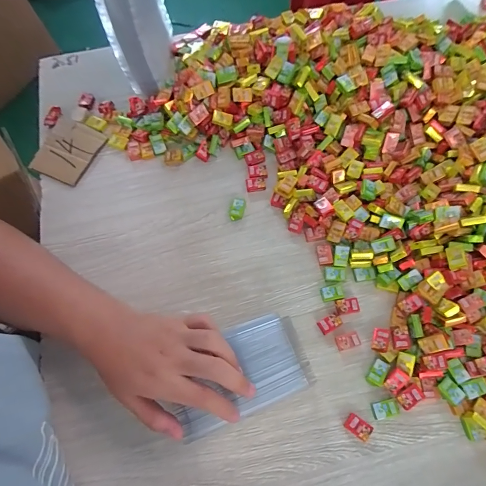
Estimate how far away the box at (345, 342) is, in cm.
36.2
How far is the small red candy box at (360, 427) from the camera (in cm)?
33.1
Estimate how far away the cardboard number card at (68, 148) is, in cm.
44.8
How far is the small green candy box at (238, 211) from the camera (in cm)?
41.7
